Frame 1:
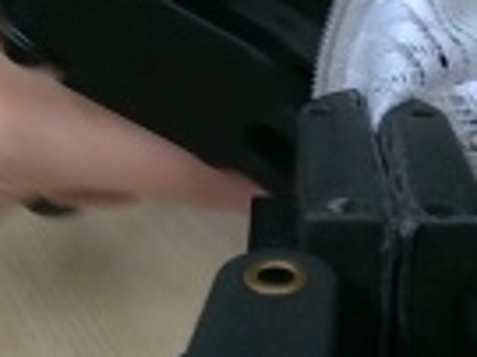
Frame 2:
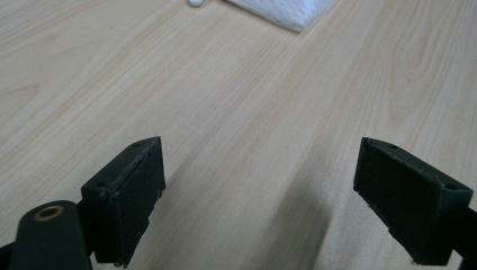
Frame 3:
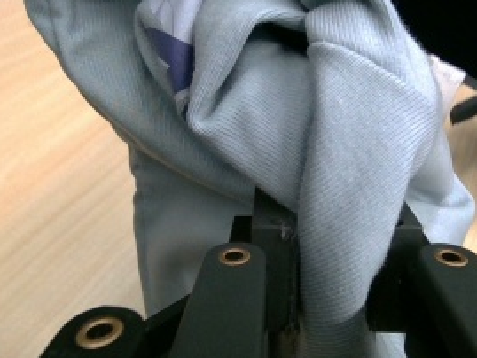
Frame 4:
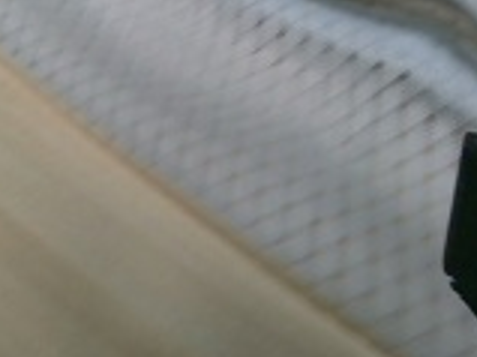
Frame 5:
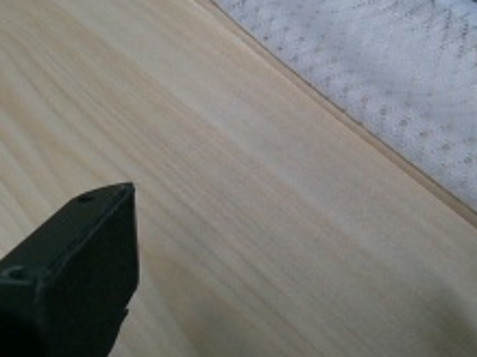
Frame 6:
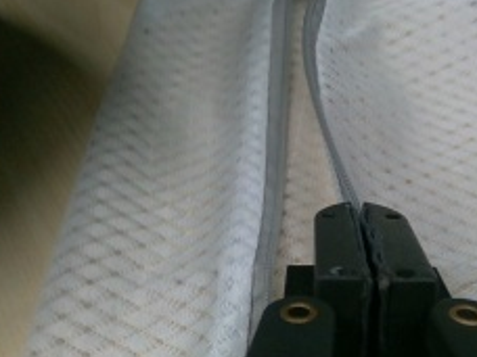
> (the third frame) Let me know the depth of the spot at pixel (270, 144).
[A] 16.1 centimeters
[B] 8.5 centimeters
[B] 8.5 centimeters
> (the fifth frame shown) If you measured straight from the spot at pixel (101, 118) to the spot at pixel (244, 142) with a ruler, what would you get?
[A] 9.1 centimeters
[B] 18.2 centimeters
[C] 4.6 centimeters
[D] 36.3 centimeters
[C] 4.6 centimeters
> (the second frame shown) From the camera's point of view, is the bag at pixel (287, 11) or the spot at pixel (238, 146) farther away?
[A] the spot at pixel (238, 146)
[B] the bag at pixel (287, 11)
[B] the bag at pixel (287, 11)
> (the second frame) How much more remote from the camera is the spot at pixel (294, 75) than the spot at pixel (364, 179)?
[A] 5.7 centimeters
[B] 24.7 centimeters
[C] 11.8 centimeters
[A] 5.7 centimeters
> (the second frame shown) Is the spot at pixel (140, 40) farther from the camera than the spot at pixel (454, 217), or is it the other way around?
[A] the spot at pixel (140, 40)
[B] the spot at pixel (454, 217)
[A] the spot at pixel (140, 40)
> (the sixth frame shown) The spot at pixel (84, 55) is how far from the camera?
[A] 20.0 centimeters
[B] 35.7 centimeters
[A] 20.0 centimeters
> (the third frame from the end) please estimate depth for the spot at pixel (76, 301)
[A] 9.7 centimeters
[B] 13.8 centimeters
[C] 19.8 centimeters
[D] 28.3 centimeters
[B] 13.8 centimeters
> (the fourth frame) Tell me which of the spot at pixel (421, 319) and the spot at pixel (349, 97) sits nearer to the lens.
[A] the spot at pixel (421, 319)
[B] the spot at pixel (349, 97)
[A] the spot at pixel (421, 319)
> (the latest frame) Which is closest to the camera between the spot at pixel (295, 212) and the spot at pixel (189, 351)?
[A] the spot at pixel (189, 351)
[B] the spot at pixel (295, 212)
[A] the spot at pixel (189, 351)
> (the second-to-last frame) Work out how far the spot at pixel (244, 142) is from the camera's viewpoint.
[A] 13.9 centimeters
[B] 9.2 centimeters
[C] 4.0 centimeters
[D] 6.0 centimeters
[A] 13.9 centimeters
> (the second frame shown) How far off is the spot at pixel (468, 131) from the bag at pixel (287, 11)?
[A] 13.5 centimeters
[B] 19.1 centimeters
[A] 13.5 centimeters
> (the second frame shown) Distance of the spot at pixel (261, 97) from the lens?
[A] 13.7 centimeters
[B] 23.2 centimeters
[A] 13.7 centimeters
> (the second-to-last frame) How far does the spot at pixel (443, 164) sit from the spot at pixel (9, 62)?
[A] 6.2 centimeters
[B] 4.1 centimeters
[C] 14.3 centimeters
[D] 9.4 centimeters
[C] 14.3 centimeters
